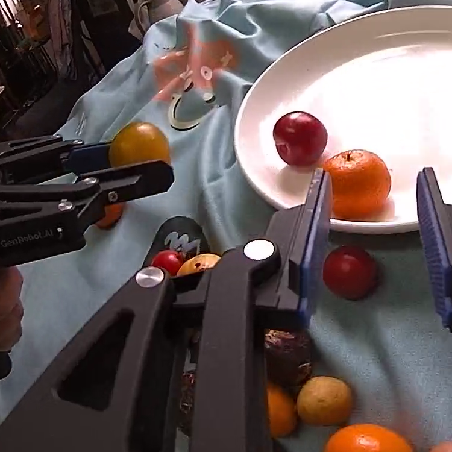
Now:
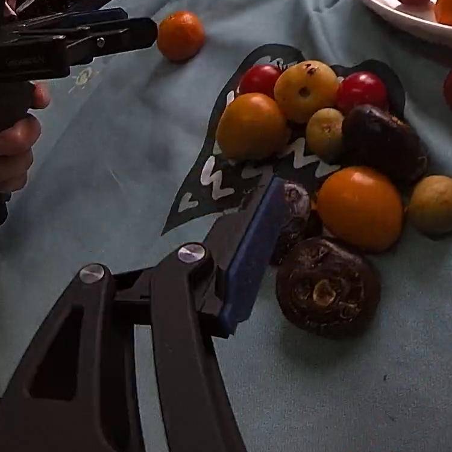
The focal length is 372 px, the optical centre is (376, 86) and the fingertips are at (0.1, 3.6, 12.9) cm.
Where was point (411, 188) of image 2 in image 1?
[298, 389]
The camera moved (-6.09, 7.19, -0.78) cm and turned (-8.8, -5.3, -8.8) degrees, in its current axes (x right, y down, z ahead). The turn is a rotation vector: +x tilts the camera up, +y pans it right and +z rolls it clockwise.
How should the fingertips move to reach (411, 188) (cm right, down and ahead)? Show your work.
Same point in image 1: (298, 389)
Lens distortion: too large to triangulate
Estimated depth ≈ 16.8 cm
Right of the camera ≈ 1.6 cm
Down from the camera ≈ 4.8 cm
From the fingertips = (right, down, depth) - fingertips = (1.6, 4.8, 16.8) - (0.1, 3.6, 12.9) = (1.5, 1.2, 3.9) cm
Between the fingers? no
